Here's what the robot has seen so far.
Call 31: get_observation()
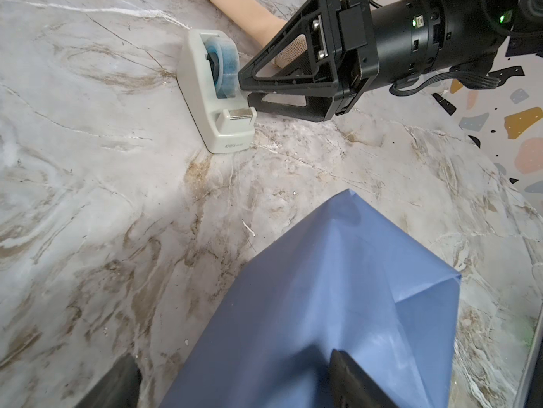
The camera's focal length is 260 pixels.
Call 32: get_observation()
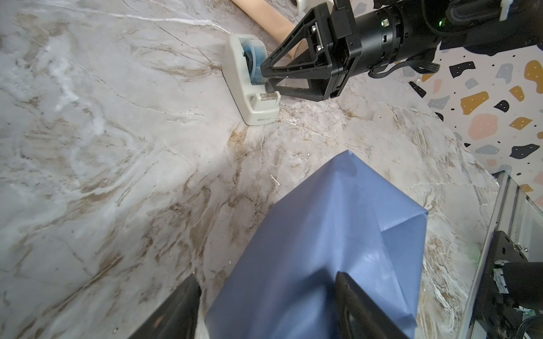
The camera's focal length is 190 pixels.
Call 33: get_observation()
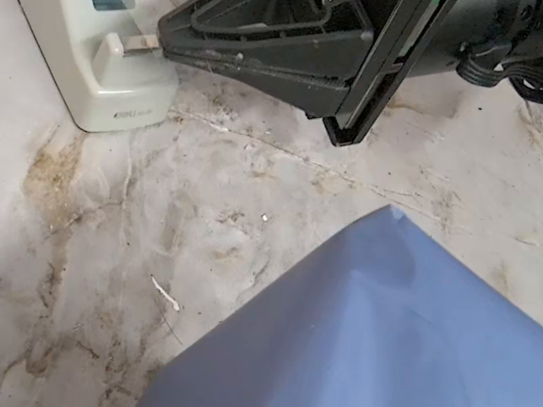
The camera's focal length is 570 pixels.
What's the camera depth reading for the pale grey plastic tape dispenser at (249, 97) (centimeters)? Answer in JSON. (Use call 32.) {"estimate_cm": 26.1}
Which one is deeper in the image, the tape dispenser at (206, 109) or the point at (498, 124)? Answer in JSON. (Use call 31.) {"estimate": "point at (498, 124)"}
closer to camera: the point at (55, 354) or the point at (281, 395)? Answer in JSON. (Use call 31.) {"estimate": "point at (281, 395)"}
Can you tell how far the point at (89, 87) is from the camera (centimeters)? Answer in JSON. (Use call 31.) {"estimate_cm": 24.4}
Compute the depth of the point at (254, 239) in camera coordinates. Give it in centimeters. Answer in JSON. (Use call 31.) {"estimate_cm": 25.3}
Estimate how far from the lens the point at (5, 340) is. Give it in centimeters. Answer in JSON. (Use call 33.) {"estimate_cm": 20.4}
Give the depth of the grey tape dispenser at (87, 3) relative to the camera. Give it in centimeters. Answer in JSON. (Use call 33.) {"estimate_cm": 26.6}
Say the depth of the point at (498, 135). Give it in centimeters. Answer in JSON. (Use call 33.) {"estimate_cm": 44.6}
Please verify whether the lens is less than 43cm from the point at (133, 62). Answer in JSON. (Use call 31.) {"estimate": true}
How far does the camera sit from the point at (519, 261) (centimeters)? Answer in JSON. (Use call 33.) {"estimate_cm": 39.0}
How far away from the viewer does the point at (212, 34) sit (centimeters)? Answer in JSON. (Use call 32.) {"estimate_cm": 32.3}
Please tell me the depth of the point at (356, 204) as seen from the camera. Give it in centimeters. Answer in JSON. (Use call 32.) {"estimate_cm": 11.3}
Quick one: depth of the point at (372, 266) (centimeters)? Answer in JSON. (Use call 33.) {"estimate_cm": 12.9}
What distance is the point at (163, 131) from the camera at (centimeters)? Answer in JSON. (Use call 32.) {"estimate_cm": 23.2}
